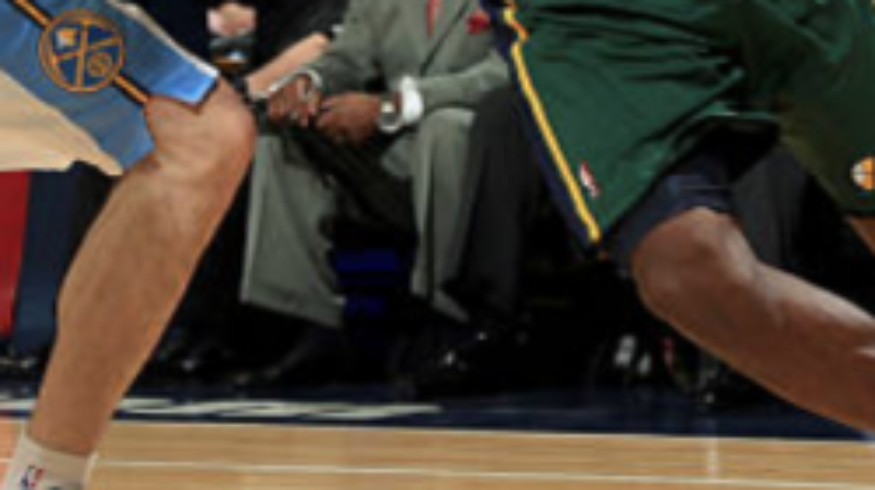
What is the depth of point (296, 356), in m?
7.824
